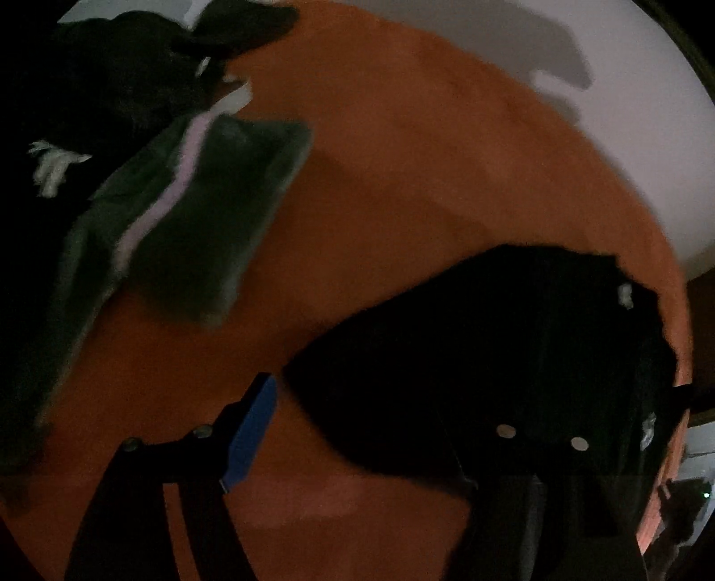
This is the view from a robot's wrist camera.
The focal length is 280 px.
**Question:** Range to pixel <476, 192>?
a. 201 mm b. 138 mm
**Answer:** a. 201 mm

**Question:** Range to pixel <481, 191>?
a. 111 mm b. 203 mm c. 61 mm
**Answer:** b. 203 mm

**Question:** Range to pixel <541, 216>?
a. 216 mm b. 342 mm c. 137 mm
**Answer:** a. 216 mm

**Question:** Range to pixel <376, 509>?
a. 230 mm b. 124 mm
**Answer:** b. 124 mm

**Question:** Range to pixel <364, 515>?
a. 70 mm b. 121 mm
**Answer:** b. 121 mm

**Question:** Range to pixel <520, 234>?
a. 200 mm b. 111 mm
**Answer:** a. 200 mm

